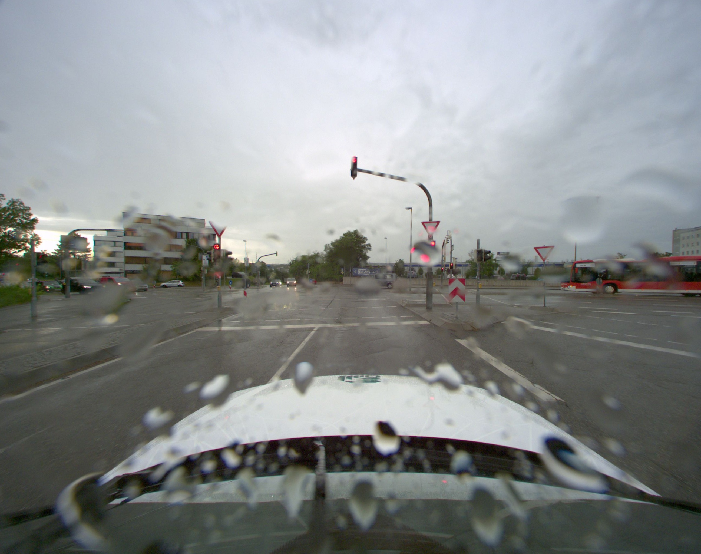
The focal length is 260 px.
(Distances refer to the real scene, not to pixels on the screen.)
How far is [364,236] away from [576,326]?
4875 cm

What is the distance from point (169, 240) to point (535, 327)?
250ft

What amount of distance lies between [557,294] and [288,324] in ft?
74.4

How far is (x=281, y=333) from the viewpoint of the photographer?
7.06 meters

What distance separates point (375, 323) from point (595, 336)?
19.0ft

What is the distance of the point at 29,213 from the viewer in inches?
1315

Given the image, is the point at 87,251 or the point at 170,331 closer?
the point at 170,331

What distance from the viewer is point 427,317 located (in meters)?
8.65

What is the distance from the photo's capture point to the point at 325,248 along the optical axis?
6434cm

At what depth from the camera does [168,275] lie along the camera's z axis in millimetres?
63928

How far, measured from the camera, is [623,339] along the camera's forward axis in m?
6.66

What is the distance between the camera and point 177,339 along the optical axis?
6868 mm

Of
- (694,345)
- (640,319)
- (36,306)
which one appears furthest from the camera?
(36,306)

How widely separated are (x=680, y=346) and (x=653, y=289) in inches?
889

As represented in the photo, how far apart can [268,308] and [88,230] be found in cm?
2268

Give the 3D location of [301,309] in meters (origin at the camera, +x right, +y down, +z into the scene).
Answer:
(-2.52, 1.57, 12.21)

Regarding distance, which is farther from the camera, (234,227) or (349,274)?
(349,274)

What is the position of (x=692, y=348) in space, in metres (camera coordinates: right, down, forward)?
(7.74, 1.64, 6.02)

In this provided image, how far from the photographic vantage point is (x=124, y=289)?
3039 centimetres

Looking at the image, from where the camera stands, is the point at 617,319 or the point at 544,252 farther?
the point at 544,252

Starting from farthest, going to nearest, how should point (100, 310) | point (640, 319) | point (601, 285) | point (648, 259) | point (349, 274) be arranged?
point (349, 274), point (648, 259), point (601, 285), point (100, 310), point (640, 319)

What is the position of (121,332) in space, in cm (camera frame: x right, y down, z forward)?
(-611, 147, 686)

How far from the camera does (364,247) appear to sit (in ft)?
196
